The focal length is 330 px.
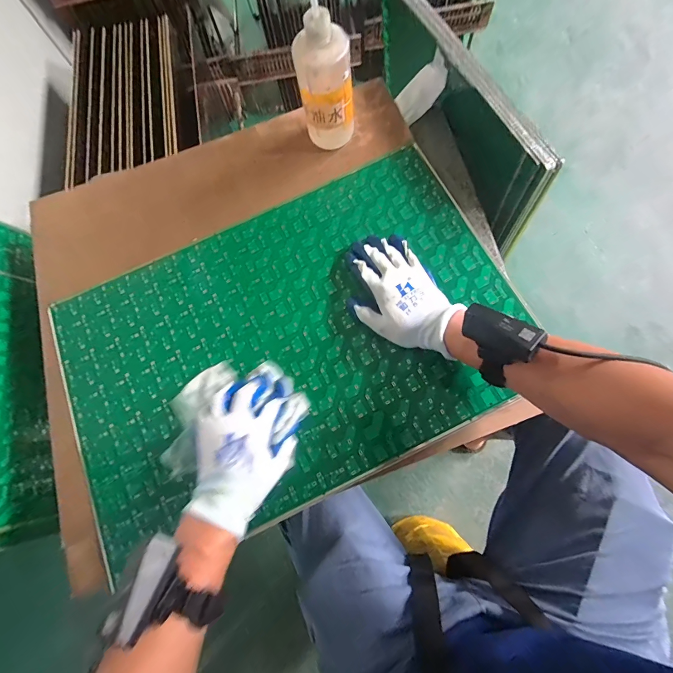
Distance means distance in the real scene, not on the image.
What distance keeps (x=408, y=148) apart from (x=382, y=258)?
0.215 meters

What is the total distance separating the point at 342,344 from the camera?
17.59 inches

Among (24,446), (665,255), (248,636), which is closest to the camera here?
(24,446)

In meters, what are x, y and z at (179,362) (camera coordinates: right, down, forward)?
(-0.215, 0.036, 0.454)

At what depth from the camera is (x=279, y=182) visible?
0.544m

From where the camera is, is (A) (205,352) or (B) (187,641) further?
(A) (205,352)

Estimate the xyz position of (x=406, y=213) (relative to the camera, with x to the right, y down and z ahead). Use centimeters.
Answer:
(10.4, -18.5, 49.8)

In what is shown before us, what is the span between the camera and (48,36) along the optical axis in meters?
0.939

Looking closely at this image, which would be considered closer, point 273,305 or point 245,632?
point 273,305

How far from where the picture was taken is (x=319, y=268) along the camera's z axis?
0.483m

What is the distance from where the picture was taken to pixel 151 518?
40.4cm

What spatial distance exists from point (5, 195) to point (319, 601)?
0.970 metres

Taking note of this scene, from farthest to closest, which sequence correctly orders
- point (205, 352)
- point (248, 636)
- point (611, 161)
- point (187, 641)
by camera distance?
1. point (611, 161)
2. point (248, 636)
3. point (205, 352)
4. point (187, 641)

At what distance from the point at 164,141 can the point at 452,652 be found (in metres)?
0.975

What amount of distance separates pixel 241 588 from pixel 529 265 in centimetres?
122.3

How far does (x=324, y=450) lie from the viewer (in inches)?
16.20

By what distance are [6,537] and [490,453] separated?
0.981 meters

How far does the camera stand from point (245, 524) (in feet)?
1.119

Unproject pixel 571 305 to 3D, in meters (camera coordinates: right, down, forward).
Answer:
(0.701, -0.091, 0.991)

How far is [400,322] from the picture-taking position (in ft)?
1.327

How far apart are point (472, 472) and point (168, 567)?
0.804 m

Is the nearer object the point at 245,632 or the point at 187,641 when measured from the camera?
the point at 187,641

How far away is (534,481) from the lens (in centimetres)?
44.4
